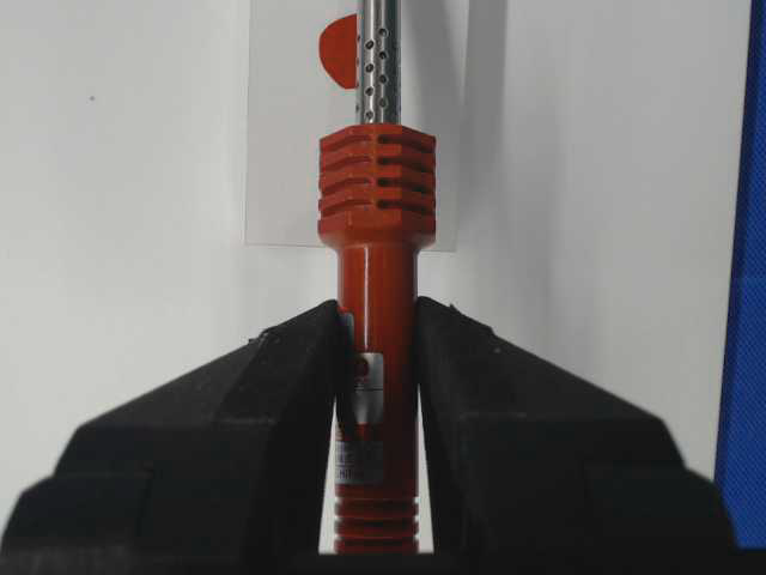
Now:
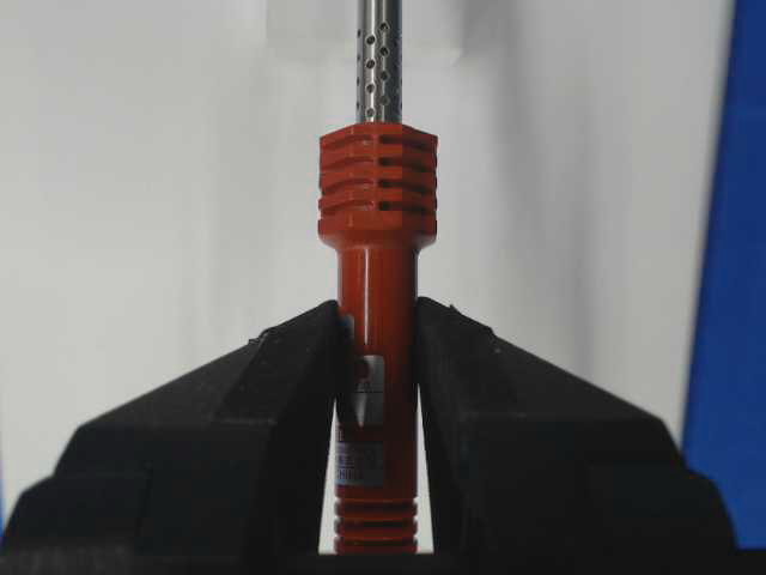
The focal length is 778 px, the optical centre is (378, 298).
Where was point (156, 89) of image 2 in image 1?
[150, 270]
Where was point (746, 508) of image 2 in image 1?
out of view
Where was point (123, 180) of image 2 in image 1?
[116, 364]
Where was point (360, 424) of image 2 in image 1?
moved
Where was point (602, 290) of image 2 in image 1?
hidden
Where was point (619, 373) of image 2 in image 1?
hidden
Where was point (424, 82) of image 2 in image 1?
[434, 256]
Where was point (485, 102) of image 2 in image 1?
[499, 276]
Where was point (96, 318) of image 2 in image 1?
hidden
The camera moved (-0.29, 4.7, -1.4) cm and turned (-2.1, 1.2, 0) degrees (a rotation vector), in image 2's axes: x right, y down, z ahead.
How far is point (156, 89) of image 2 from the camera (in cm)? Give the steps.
In image 1: (150, 270)
Lens distortion: small
Without the rotation = (150, 270) rotated by (2.1, -1.2, 0) degrees = (132, 241)
Shift in y = 241 − 89 = 152 px
Pixels from centre = 241 − 298 = -57 px
Depth = (focal length × move down − pixels from centre × move ahead) ÷ shift = (778 × 4.7 − (-57) × (-1.4)) ÷ 152 = (3656.6 − 79.8) ÷ 152 = 3576.8 ÷ 152 = 23.5 cm
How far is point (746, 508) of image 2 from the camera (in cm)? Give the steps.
In image 1: out of view, so can't triangulate
Depth ≈ 28.1 cm
